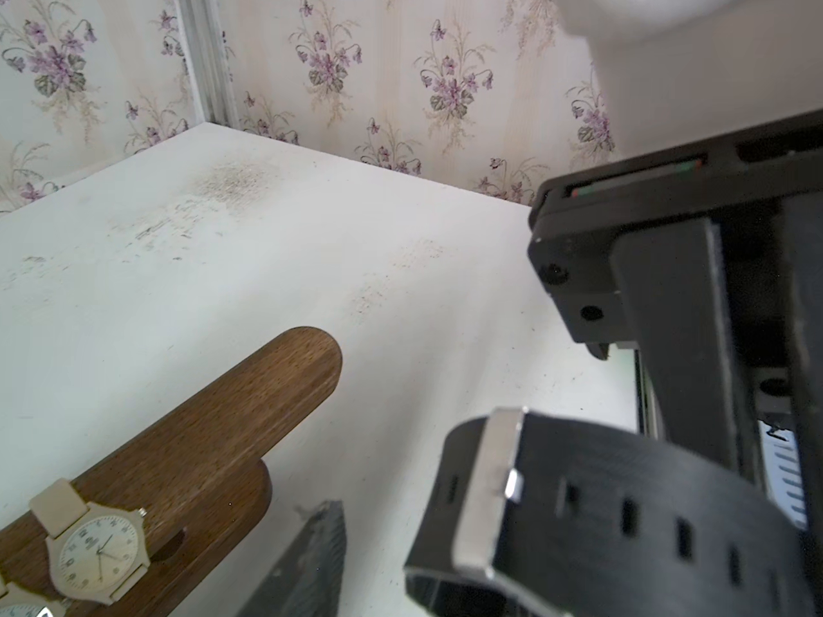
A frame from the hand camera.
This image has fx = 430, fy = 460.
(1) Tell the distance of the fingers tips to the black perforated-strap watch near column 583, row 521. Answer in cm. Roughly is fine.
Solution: 4 centimeters.
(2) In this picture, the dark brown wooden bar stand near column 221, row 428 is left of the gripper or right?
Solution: Left.
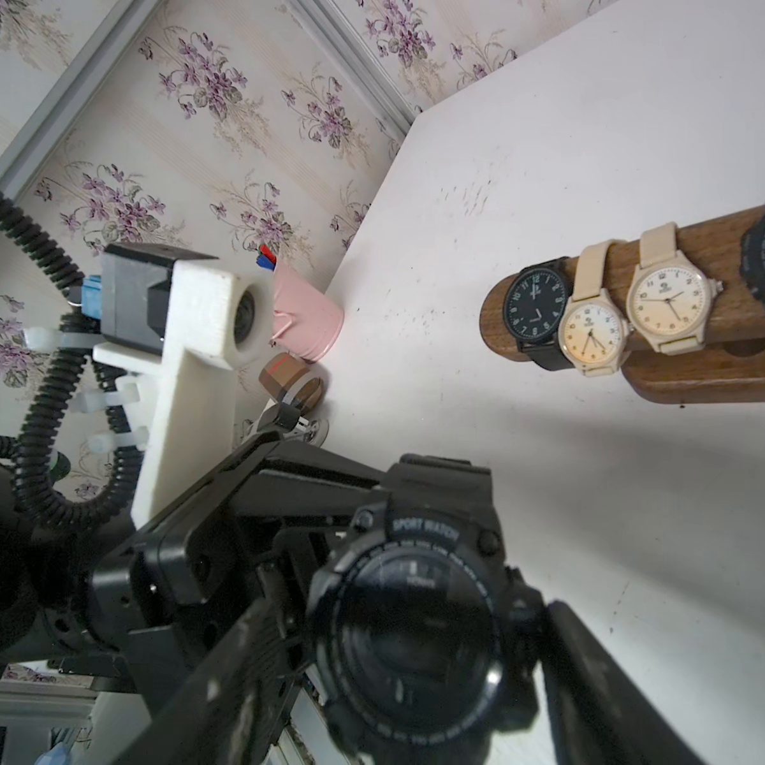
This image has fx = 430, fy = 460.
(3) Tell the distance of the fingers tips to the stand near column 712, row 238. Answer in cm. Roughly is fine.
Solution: 20 centimeters.
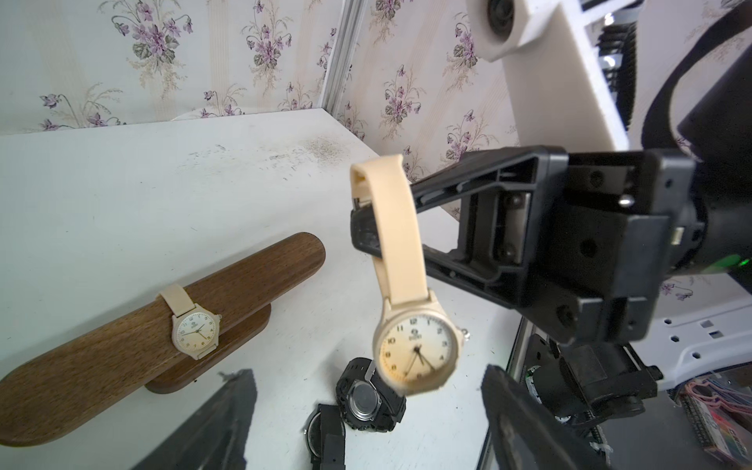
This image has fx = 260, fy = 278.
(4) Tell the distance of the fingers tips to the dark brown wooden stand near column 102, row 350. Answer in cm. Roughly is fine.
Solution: 21 centimeters.
